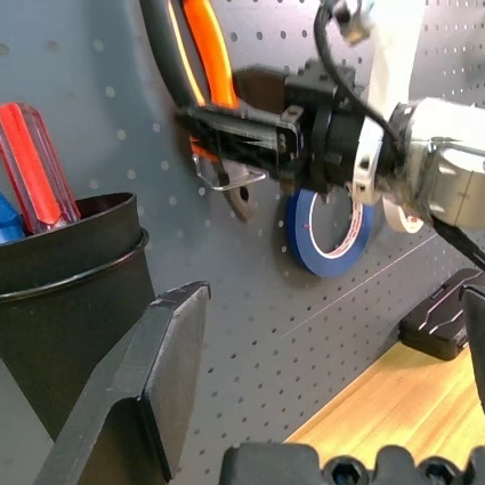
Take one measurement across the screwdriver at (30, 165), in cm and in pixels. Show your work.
Physical size ≈ 2.3 cm
Endpoints: (8, 174), (56, 156)
Apparent size = √((56 - 8)² + (174 - 156)²) = 51 px
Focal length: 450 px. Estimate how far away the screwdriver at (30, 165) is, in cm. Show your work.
Depth = focal length × physical size / apparent size = 450 × 2.3 / 51 = 20.3 cm
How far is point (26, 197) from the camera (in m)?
0.211
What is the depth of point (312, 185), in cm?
27.8
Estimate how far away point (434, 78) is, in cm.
50.9
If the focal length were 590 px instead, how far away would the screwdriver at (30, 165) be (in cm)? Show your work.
Depth = focal length × physical size / apparent size = 590 × 2.3 / 51 = 26.6 cm
